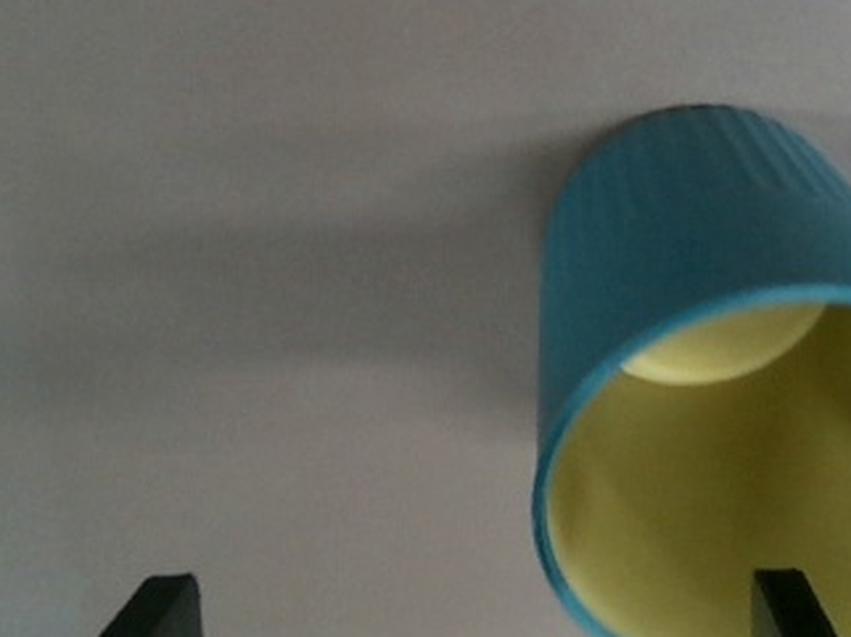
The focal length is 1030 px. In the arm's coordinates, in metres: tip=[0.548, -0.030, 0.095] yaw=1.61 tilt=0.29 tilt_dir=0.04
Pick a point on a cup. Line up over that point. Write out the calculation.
Cup: at (751, 381)
Spot straight below the gripper: (496, 316)
Gap right in the picture ≈ 0.062 m
Gap up in the picture ≈ -0.015 m
Picture right, in the arm's axes = (cos(yaw), sin(yaw)) = (cos(1.61), sin(1.61)) = (-0.039, 0.999)
Picture up, in the arm's axes = (-sin(yaw), cos(yaw)) = (-0.999, -0.039)
Move = gap right × picture right + gap up × picture up = 0.062 × (-0.039, 0.999) + (-0.015) × (-0.999, -0.039) = (0.013, 0.063) m
New position = tip + move = (0.548, -0.030) + (0.013, 0.063) = (0.561, 0.033) m
Distance to move = √(0.013² + 0.063²) = 0.064 m
Already lined up (within 0.02 m)? 0.064 ≥ 0.02, so no
